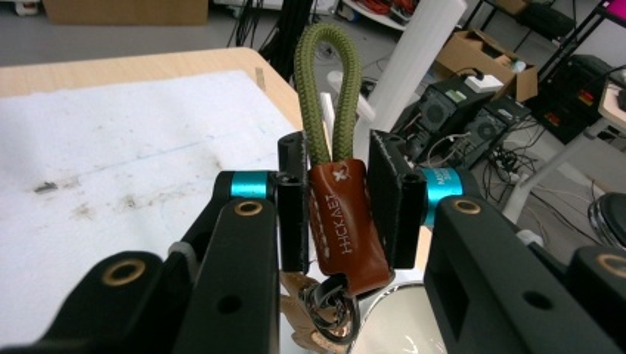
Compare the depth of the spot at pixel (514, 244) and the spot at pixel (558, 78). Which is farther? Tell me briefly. The spot at pixel (558, 78) is deeper.
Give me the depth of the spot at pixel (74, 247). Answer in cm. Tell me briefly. Depth: 27cm.
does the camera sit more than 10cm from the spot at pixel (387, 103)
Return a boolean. True
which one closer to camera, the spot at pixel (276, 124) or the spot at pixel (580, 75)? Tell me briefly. Pretty sure it's the spot at pixel (276, 124).
